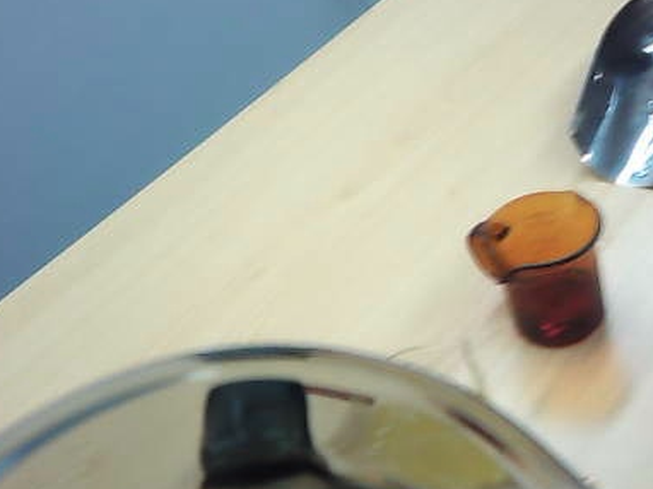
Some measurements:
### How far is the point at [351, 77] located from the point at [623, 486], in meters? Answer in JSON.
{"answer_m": 0.470}

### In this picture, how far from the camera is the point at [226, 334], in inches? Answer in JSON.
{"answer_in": 19.5}

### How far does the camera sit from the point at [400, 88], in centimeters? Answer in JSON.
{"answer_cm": 66.2}

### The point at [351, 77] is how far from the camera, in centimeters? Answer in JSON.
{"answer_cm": 70.6}

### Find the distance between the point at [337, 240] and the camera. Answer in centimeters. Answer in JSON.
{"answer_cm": 53.0}

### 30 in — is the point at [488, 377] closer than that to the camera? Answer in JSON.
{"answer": true}

